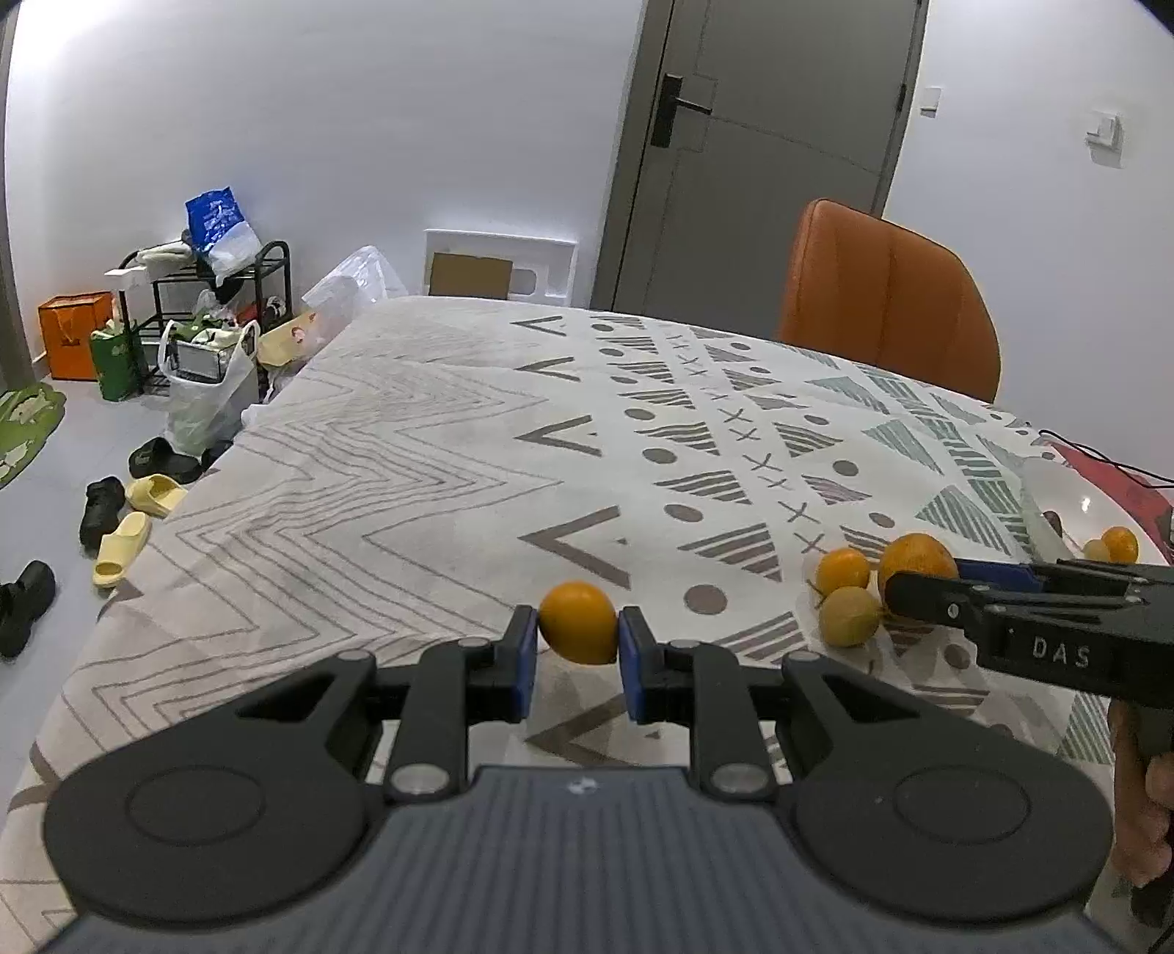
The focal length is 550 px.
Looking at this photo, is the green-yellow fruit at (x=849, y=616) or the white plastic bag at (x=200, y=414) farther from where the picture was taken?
The white plastic bag.

